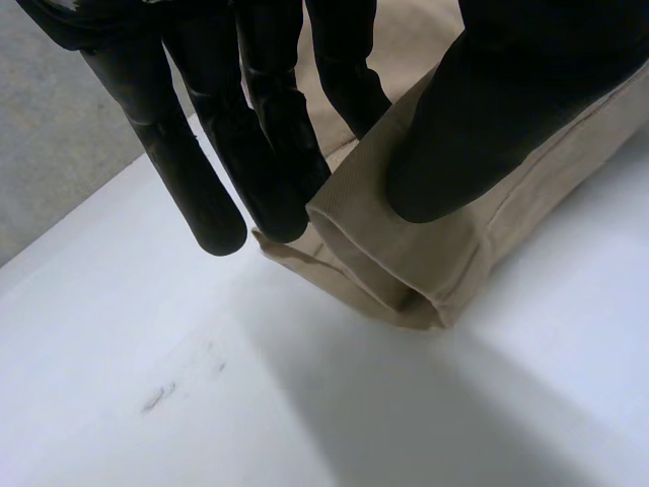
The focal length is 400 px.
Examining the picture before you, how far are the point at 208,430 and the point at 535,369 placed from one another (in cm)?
18.1

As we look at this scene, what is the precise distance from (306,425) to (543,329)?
0.13 m

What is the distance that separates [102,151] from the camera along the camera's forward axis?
0.69 m

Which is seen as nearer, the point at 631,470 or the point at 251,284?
the point at 631,470

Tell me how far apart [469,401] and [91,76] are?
2.377 feet

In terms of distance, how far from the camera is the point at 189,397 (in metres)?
0.26

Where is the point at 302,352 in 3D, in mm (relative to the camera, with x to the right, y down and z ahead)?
(-14, 63, 238)

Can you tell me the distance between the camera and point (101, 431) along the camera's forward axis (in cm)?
27.4

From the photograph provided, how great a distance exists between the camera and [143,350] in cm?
31.3

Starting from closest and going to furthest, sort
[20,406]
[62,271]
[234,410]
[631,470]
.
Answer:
[631,470], [234,410], [20,406], [62,271]

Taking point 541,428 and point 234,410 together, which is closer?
point 541,428

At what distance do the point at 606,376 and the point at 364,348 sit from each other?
11.2cm

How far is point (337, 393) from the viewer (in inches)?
8.32

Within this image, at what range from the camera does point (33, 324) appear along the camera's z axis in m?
0.45

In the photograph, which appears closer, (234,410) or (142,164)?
(234,410)

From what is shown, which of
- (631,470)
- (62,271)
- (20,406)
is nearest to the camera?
(631,470)

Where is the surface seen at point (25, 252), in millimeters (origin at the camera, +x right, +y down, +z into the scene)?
(-506, 9, 666)

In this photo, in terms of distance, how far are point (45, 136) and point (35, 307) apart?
1.020 ft

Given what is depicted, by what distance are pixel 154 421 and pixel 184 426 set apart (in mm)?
28

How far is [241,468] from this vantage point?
0.21 m

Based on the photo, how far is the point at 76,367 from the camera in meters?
0.34

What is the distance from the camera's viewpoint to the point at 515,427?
0.548 feet

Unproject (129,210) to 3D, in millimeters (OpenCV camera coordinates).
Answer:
(-283, -52, 571)
